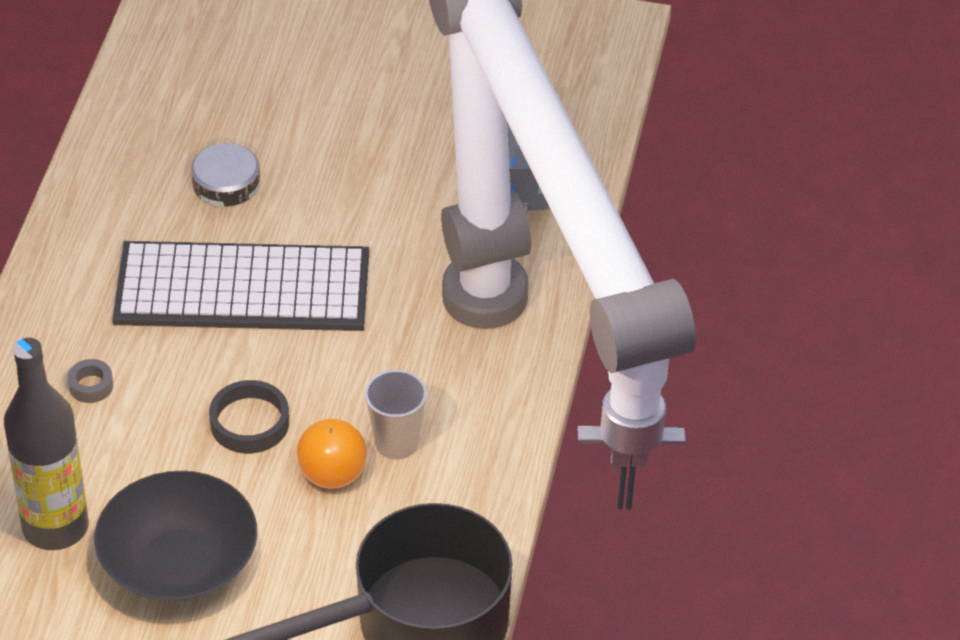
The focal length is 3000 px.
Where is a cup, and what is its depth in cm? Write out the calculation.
Pixel: (396, 412)
Opposite edges: (391, 370), (408, 456)
Size in the image = √((408 - 391)² + (456 - 370)²) = 88 px
Physical size ≈ 10.2 cm
Depth = focal length × physical size / size in the image = 3000 × 10.2 / 88 = 347.7 cm
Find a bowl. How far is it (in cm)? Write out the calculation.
Pixel: (175, 535)
Opposite edges: (94, 536), (256, 536)
Size in the image = 256 - 94 = 162 px
Physical size ≈ 17.9 cm
Depth = focal length × physical size / size in the image = 3000 × 17.9 / 162 = 331.5 cm
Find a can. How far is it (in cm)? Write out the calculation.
Pixel: (225, 175)
Opposite edges: (192, 177), (259, 172)
Size in the image = √((259 - 192)² + (177 - 172)²) = 67 px
Physical size ≈ 8.3 cm
Depth = focal length × physical size / size in the image = 3000 × 8.3 / 67 = 371.6 cm
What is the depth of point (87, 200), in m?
3.732
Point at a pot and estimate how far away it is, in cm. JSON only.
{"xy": [420, 581], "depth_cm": 333.7}
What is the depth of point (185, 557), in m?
3.356
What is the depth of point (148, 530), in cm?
337.8
